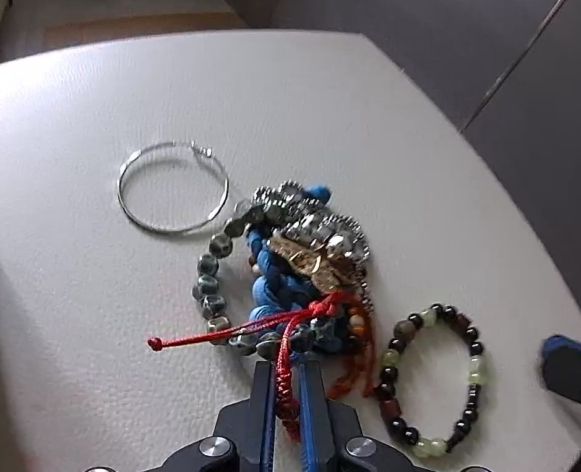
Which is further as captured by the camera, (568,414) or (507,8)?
(507,8)

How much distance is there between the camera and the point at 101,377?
11.2cm

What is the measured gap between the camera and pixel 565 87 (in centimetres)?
43.1

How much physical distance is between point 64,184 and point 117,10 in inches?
51.07

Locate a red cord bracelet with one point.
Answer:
[288,376]

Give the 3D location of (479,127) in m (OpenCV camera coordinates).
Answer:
(0.328, -0.196, 0.592)

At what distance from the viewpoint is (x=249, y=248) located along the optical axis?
0.159m

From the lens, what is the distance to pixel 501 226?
0.220m

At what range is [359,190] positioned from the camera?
0.198 metres

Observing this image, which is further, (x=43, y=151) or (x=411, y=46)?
(x=411, y=46)

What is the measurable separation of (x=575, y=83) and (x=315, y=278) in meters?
0.556

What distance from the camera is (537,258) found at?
21.4 centimetres

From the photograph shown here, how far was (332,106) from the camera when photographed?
23.5cm

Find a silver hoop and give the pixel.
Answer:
[174,187]

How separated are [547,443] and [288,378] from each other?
0.493ft

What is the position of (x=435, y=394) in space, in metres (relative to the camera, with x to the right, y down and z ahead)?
(0.063, 0.066, 0.144)

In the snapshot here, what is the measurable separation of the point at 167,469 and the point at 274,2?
1.227 meters

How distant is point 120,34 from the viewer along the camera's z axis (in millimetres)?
979

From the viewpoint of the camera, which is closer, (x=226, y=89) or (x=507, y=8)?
(x=226, y=89)
